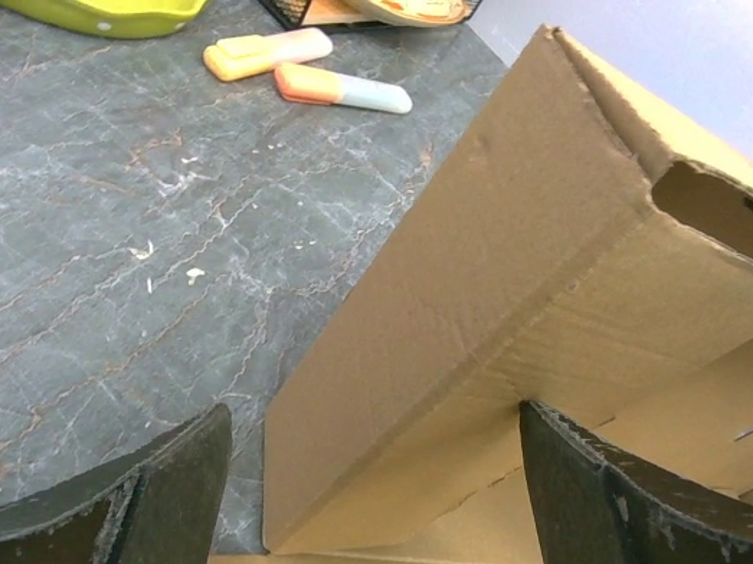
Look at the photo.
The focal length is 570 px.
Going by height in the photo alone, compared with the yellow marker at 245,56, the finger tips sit lower.
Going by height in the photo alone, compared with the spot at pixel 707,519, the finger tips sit higher.
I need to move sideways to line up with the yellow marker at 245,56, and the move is 8.4 centimeters left.
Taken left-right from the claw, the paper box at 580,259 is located 3.8 centimeters right.
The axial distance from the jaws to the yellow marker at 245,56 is 28.4 centimeters.
